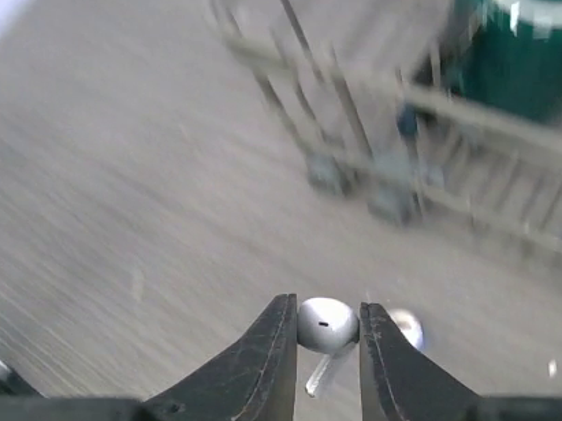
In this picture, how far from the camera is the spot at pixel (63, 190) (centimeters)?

Roughly 44.4 centimeters.

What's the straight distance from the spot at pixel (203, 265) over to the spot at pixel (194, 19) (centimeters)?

Roughly 22.4 centimeters.

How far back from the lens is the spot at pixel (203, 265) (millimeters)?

Roughly 373 millimeters.

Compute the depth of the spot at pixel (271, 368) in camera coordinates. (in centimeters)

Roughly 9.6 centimeters.

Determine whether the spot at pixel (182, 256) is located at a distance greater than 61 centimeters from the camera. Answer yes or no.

No.

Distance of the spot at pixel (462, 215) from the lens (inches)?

Roughly 12.8 inches.

